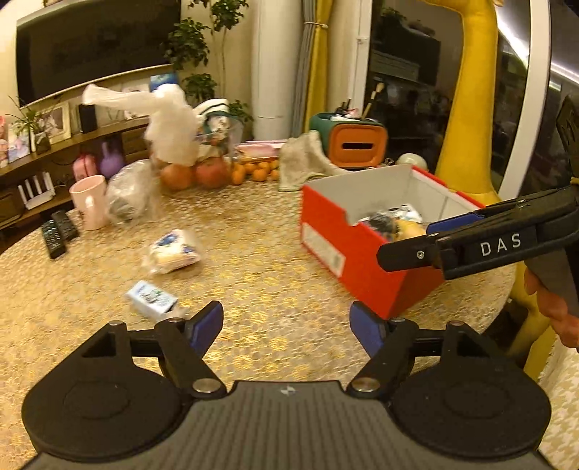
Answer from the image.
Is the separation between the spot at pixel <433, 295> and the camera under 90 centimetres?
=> yes
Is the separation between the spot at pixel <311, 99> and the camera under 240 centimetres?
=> yes
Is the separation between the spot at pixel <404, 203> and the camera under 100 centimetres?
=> yes
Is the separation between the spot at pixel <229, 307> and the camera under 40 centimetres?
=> yes
